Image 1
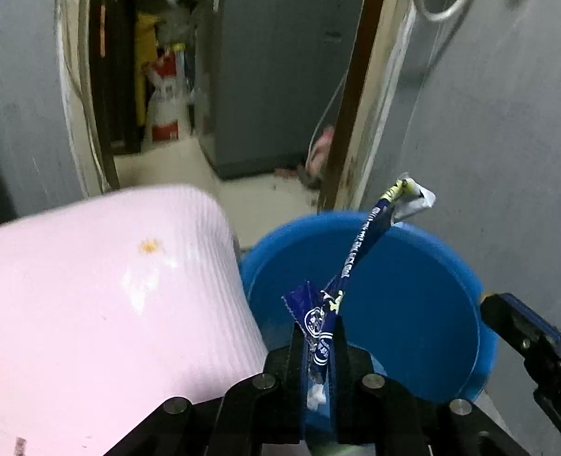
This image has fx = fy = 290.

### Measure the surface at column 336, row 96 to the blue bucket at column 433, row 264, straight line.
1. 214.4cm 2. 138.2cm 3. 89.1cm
3

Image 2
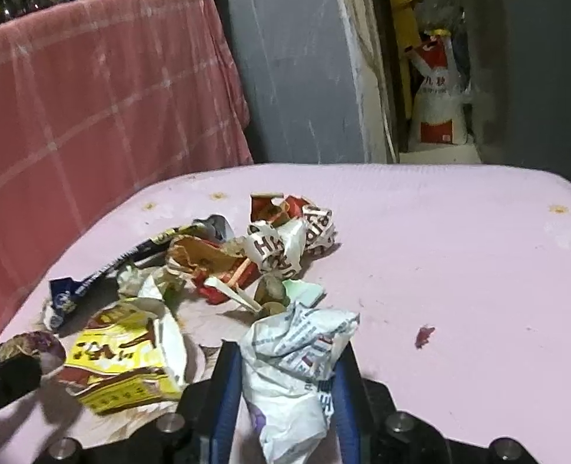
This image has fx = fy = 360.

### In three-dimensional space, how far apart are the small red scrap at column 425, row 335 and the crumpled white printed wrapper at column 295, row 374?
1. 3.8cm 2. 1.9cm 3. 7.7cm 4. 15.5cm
3

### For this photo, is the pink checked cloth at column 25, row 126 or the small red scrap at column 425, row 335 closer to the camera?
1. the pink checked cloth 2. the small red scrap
2

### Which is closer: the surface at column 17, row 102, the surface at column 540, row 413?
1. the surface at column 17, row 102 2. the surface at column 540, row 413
2

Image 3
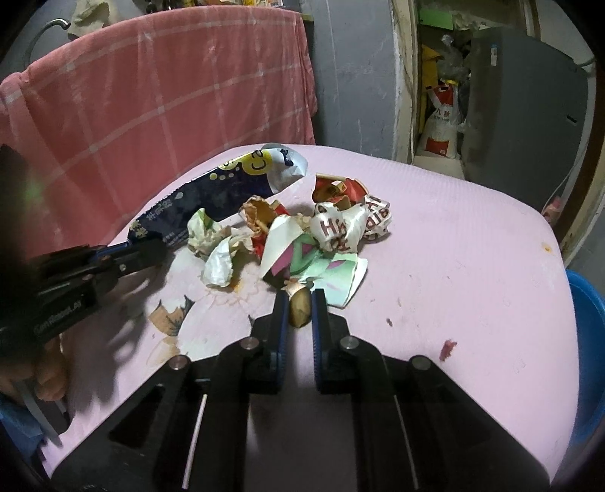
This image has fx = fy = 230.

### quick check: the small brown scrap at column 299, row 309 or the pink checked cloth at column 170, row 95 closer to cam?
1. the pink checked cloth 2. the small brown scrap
2

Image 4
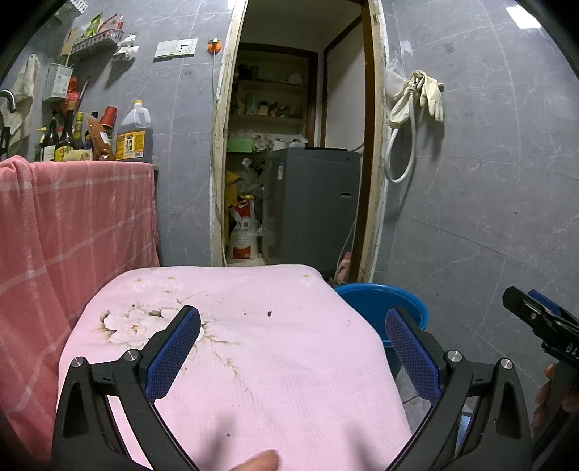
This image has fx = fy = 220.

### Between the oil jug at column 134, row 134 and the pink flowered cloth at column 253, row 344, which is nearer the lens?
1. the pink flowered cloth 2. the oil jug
1

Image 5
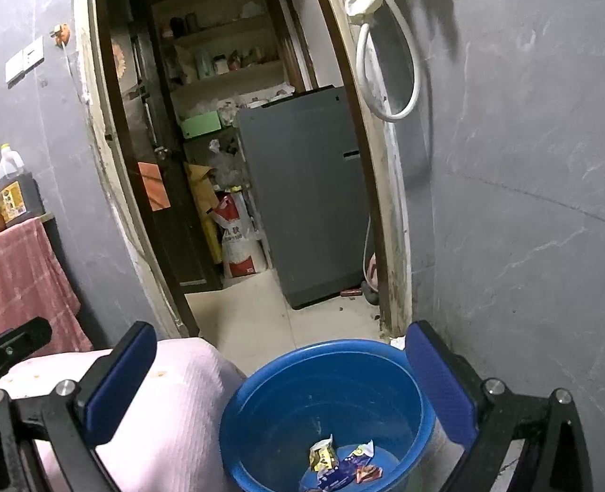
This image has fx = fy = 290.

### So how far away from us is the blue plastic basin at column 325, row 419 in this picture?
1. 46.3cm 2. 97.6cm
1

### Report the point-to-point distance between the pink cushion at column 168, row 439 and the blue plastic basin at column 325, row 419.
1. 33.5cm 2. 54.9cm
1

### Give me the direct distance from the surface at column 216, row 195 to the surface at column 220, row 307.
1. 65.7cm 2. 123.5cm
1

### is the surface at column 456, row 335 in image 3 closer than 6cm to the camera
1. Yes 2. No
2

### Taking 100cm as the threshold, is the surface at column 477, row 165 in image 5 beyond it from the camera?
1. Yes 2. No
2

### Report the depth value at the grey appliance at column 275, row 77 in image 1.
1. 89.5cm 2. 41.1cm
1

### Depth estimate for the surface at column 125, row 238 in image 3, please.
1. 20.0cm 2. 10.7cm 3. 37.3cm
1

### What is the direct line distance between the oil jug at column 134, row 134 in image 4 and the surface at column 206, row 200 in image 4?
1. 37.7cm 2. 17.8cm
1

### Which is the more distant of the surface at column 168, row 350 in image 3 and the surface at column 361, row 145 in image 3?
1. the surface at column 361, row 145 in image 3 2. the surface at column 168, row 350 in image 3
1

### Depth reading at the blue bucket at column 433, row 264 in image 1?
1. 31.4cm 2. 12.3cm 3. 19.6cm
1

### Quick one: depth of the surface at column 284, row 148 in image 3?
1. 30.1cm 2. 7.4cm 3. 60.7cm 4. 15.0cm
4

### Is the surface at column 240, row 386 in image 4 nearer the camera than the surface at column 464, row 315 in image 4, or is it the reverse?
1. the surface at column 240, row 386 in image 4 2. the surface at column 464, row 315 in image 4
1

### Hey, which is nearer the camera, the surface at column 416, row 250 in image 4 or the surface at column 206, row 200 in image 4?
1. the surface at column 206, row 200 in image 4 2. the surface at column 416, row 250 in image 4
1

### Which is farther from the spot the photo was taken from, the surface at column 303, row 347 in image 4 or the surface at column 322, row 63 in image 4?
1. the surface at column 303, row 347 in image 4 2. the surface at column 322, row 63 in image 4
2

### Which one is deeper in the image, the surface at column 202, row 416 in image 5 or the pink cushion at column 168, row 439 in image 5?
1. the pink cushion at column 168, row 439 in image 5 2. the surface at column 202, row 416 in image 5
2

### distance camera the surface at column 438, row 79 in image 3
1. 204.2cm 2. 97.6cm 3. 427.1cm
2

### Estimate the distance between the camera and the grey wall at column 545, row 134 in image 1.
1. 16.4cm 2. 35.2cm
2

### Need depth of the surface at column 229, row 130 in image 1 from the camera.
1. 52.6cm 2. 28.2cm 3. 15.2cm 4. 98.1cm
4

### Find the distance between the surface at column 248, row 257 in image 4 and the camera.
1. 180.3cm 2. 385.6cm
1

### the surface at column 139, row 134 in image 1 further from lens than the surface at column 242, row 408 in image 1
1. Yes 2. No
1

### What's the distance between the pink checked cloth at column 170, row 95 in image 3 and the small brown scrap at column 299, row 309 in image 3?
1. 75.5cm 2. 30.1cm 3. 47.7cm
2

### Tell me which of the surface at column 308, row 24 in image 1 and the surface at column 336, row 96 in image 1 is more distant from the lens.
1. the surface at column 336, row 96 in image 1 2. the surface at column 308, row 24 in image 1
1

